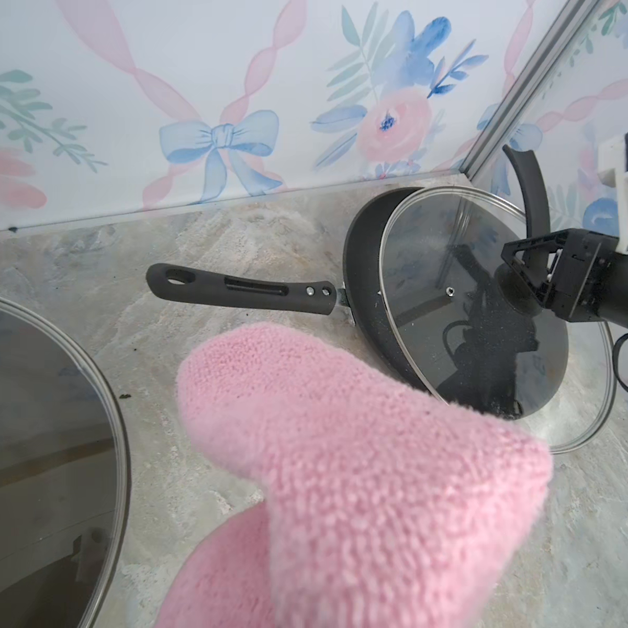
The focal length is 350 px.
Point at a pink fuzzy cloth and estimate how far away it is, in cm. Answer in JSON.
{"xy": [402, 485], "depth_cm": 5.4}
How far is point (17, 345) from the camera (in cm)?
27.6
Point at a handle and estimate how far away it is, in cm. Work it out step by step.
Pixel: (182, 284)
Opposite edges: (146, 279), (336, 300)
Span in the image = sqrt((336 - 146)^2 + (300 - 279)^2) = 191 px
Real span: about 16.6 cm
Distance = focal length * real span / span in the image = 350 * 16.6 / 191 = 30.4 cm
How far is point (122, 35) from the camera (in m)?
0.310
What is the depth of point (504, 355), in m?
0.399
